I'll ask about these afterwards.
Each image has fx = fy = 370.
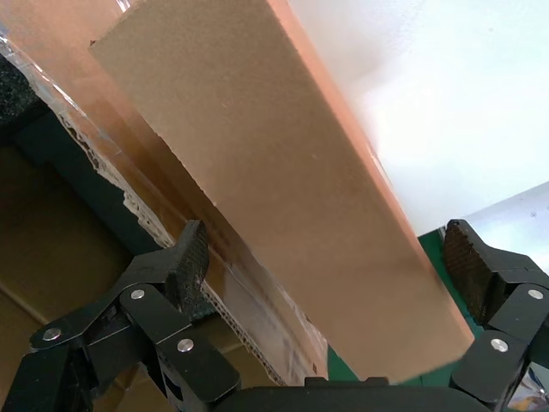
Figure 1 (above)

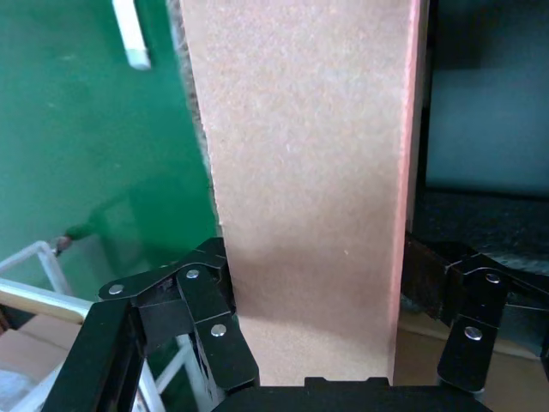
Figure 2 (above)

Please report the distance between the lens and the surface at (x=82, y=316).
111.4 centimeters
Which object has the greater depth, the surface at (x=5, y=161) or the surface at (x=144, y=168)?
the surface at (x=5, y=161)
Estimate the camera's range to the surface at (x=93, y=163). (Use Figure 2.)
126.9 centimeters
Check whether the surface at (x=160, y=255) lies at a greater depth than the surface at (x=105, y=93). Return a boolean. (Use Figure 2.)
true
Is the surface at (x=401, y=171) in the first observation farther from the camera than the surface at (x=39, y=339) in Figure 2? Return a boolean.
false
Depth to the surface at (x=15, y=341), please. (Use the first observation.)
39.3 centimeters
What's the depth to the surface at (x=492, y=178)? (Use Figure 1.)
39.9 centimeters
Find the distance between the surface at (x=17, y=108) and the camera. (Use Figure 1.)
36.2 centimeters
